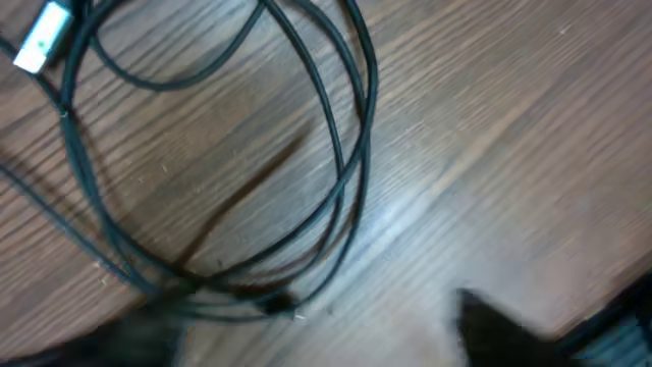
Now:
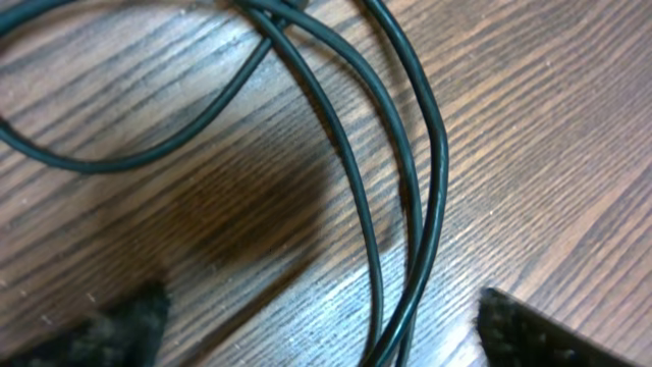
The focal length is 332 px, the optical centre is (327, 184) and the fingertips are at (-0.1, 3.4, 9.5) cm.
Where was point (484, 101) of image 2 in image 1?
[416, 40]
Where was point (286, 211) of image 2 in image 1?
[279, 116]
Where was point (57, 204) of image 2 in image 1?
[143, 110]
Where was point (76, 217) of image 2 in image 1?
[154, 118]
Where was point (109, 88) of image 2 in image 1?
[167, 37]
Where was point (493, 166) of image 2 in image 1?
[423, 88]
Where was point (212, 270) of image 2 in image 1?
[233, 154]
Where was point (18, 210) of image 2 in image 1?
[122, 114]
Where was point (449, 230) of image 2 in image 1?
[391, 133]
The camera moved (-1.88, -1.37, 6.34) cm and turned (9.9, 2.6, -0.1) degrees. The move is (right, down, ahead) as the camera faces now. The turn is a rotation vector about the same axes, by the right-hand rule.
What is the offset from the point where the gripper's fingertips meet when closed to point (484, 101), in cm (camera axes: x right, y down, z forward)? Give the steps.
Match in image 1: (416, 40)
Lens distortion: small
Without the rotation = (416, 40) rotated by (-9.9, -2.6, 0.1) degrees = (396, 105)
Disparity in x = 396 - 484 = -88 px
Pixels from centre = 396 - 327 = 69 px
Depth = (focal length * move right - pixels from centre * move ahead) / disparity = (332 * (-1.88) - 69 * 6.34) / (-88) = (-624.16 - 437.46) / (-88) = -1061.62 / (-88) = 12.1 cm
Right of the camera = (x - centre x) * depth / focal length = (484 - 327) * 12.1 / 332 = 5.7 cm
Down from the camera = (y - centre y) * depth / focal length = (101 - 184) * 12.1 / 332 = -3.0 cm
From the fingertips = (right, down, depth) - fingertips = (5.7, -3.0, 12.1) - (-0.1, 3.4, 9.5) = (5.8, -6.4, 2.6) cm
Between the fingers? no
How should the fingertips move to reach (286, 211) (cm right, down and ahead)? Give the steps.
Match in image 1: (279, 116)
Lens distortion: small
Without the rotation = (279, 116) rotated by (-9.9, -2.6, 0.1) degrees = (265, 174)
Disparity in y = 174 - 211 = -37 px
Pixels from centre = 174 - 184 = -10 px
Depth = (focal length * move down - pixels from centre * move ahead) / disparity = (332 * (-1.37) - (-10) * 6.34) / (-37) = (-454.84 - (-63.4)) / (-37) = -391.44 / (-37) = 10.6 cm
Right of the camera = (x - centre x) * depth / focal length = (286 - 327) * 10.6 / 332 = -1.3 cm
Down from the camera = (y - centre y) * depth / focal length = (211 - 184) * 10.6 / 332 = 0.9 cm
From the fingertips = (right, down, depth) - fingertips = (-1.3, 0.9, 10.6) - (-0.1, 3.4, 9.5) = (-1.2, -2.5, 1.1) cm
Between the fingers? no
